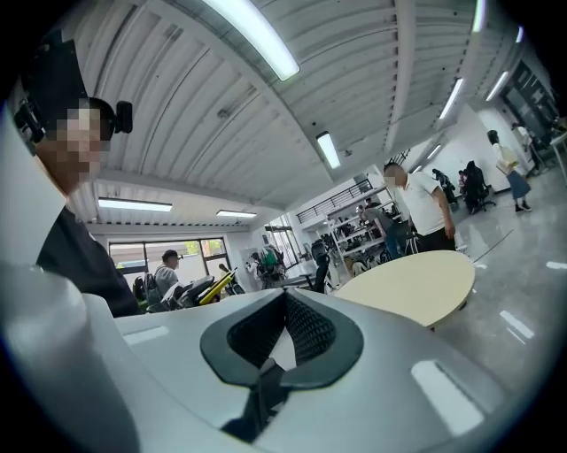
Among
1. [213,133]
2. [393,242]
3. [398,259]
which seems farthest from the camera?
[393,242]

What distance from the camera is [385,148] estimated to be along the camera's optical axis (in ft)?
9.476

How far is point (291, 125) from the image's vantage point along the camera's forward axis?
4.919ft

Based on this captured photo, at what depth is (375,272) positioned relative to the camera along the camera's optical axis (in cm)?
109.1

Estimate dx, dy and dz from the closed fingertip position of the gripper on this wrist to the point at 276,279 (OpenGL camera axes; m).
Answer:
(-0.334, -2.184, -5.126)

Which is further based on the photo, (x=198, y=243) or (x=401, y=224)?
(x=198, y=243)

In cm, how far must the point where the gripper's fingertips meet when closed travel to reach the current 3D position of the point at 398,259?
150.3

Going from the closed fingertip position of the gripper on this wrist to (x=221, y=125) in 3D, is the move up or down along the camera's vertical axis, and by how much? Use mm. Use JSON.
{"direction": "up", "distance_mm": 1258}

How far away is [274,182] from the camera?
309.9cm

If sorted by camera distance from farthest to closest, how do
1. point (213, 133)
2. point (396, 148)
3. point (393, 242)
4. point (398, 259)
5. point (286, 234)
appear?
point (286, 234)
point (396, 148)
point (393, 242)
point (213, 133)
point (398, 259)

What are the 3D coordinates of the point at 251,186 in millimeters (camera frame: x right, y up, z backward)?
(-763, 863, -2882)

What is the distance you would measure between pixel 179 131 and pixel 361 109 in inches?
104.79

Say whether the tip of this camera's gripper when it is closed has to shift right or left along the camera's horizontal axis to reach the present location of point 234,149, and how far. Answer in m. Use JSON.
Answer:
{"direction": "left", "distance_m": 0.747}

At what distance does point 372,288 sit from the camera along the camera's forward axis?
0.887m

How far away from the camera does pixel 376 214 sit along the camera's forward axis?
7.747 ft

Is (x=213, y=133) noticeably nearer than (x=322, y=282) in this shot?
Yes

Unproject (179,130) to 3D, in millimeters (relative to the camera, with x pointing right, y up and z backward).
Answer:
(-1218, 1087, -1104)

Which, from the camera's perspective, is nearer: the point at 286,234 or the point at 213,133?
the point at 213,133

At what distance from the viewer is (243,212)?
322.7 centimetres

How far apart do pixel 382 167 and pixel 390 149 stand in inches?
22.79

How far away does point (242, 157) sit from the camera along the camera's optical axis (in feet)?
6.525

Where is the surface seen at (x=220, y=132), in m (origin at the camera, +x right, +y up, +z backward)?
(-0.816, 1.162, -1.383)

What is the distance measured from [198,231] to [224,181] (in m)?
2.189

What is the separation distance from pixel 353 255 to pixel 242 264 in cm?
366.2

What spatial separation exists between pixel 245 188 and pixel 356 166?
3.216 metres

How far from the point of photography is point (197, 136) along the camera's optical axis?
1.298 m

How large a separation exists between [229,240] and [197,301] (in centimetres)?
466.1
